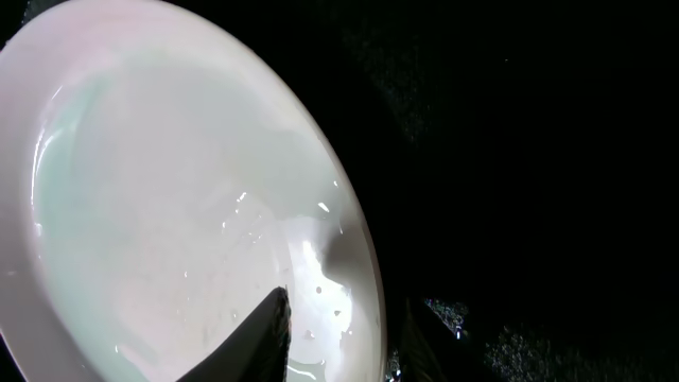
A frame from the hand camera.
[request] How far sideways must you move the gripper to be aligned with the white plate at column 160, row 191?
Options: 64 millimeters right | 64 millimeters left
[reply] 64 millimeters left
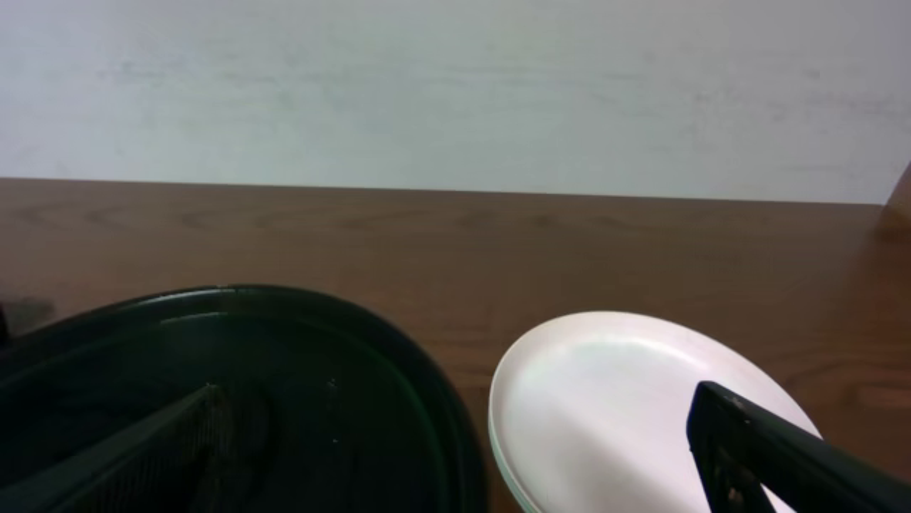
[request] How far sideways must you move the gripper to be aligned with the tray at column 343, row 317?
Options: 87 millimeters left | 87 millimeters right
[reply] 87 millimeters left
